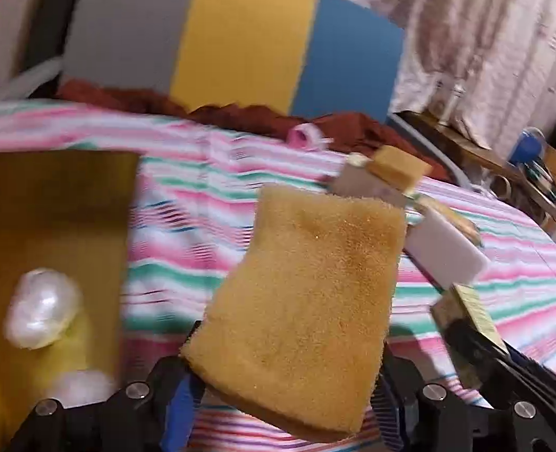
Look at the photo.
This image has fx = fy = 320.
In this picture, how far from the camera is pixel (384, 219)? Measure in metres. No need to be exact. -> 0.11 metres
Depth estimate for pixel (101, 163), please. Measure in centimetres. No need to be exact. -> 25 centimetres
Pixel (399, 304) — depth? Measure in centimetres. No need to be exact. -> 27 centimetres
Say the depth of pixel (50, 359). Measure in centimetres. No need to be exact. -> 15 centimetres
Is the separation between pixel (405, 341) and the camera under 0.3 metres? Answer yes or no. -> Yes
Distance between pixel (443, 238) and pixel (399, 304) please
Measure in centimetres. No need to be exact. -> 10 centimetres
